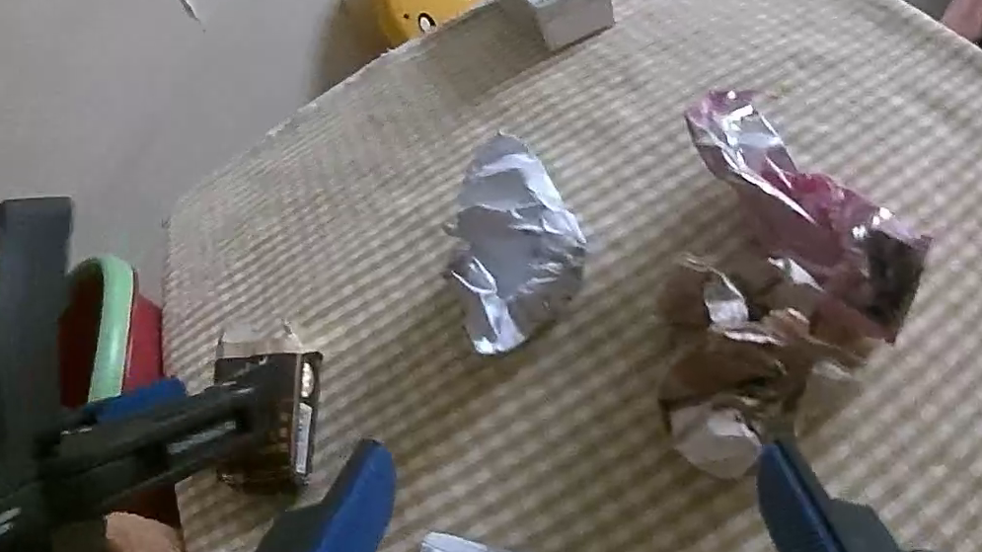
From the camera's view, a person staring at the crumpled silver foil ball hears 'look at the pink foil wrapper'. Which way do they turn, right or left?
right
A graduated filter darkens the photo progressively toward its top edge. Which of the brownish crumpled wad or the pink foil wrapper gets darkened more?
the pink foil wrapper
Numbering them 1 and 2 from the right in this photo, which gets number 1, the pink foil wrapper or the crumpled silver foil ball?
the pink foil wrapper
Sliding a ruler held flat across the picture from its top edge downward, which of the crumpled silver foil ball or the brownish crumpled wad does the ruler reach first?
the crumpled silver foil ball
